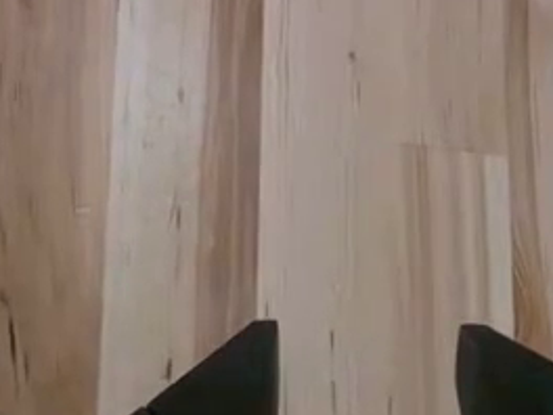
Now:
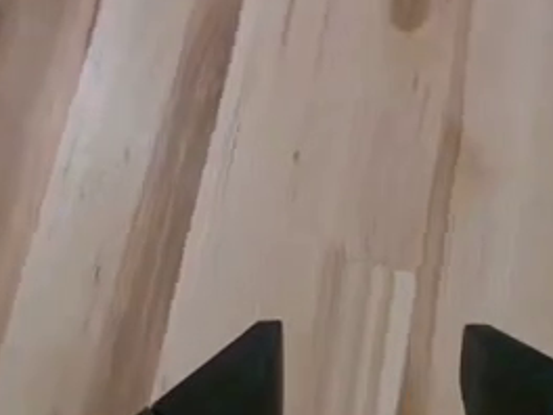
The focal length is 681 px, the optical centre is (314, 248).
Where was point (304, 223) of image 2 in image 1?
[376, 124]
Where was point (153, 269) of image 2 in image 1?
[232, 201]
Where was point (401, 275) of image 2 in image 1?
[489, 158]
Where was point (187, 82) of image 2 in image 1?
[224, 6]
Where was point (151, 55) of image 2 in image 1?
out of view
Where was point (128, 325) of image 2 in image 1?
[220, 261]
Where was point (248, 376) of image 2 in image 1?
on the gripper
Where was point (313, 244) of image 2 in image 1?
[389, 143]
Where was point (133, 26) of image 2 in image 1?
out of view
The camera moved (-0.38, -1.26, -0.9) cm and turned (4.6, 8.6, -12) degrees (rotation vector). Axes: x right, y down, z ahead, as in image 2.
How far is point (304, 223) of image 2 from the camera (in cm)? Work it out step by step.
Match in image 1: (376, 124)
Lens distortion: small
Corrected for the turn = (376, 124) rotated by (-4.6, -8.6, 12) degrees = (293, 185)
Parallax in y = 185 - 223 = -38 px
Pixels from centre = 185 - 248 = -63 px
Depth = (focal length × move down - pixels from centre × move ahead) / parallax = (681 × (-1.26) - (-63) × (-0.9)) / (-38) = (-858.06 - 56.7) / (-38) = -914.76 / (-38) = 24.1 cm
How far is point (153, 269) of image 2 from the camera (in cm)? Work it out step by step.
Match in image 1: (232, 201)
Lens distortion: small
Corrected for the turn = (232, 201) rotated by (-4.6, -8.6, 12) degrees = (133, 228)
Parallax in y = 228 - 269 = -41 px
Pixels from centre = 228 - 248 = -20 px
Depth = (focal length × move down - pixels from centre × move ahead) / parallax = (681 × (-1.26) - (-20) × (-0.9)) / (-41) = (-858.06 - 18) / (-41) = -876.06 / (-41) = 21.4 cm
